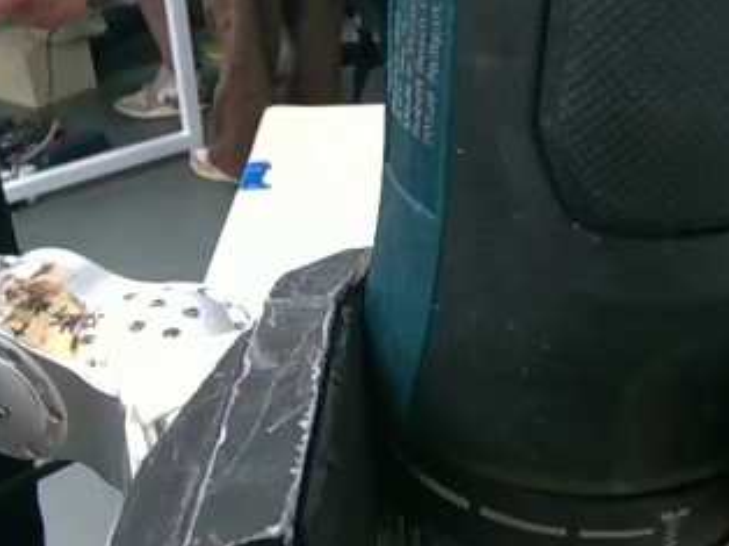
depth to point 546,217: 65 millimetres.
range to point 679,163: 62 millimetres.
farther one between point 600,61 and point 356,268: Point 356,268.
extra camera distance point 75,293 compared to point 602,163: 237 millimetres.
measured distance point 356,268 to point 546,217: 25 millimetres.
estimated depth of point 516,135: 63 millimetres.
